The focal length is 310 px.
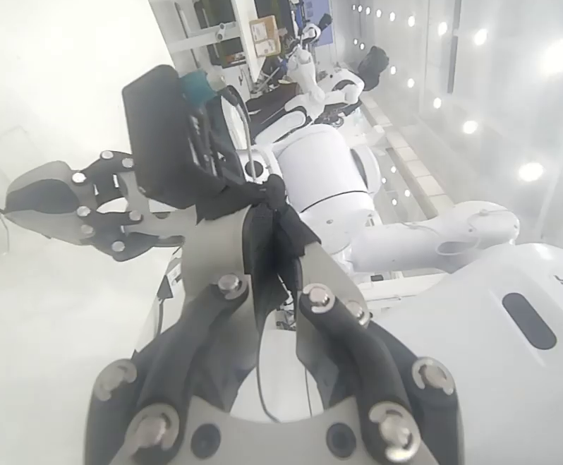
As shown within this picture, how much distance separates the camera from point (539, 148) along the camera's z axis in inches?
159.96

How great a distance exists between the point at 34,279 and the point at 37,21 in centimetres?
28.7

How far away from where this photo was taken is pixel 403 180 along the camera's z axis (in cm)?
558.5

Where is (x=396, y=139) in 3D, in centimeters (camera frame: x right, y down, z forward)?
(220.3, -181.4, 595.8)

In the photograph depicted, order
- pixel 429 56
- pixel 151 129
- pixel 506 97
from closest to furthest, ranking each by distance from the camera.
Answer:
pixel 151 129 < pixel 506 97 < pixel 429 56

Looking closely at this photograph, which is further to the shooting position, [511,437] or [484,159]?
[484,159]

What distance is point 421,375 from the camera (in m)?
0.075

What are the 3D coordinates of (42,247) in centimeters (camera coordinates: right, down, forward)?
(-23.7, 1.3, 31.3)

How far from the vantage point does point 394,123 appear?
6.150m

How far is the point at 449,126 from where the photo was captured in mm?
5325

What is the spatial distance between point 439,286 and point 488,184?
5.359 metres

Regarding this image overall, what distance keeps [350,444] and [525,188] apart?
5.498 meters

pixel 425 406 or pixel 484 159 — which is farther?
pixel 484 159

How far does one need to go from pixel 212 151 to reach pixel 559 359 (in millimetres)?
380

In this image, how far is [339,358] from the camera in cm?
8.0

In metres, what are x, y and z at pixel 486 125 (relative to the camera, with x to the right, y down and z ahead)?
(3.090, -1.634, 4.665)

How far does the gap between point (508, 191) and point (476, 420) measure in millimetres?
5315

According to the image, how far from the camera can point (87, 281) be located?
1.192 feet

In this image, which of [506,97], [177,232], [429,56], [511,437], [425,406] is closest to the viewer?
[425,406]

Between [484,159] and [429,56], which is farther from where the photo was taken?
[429,56]

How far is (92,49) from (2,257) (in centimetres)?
31.6

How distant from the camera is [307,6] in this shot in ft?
16.931

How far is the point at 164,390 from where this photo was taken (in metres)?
0.068
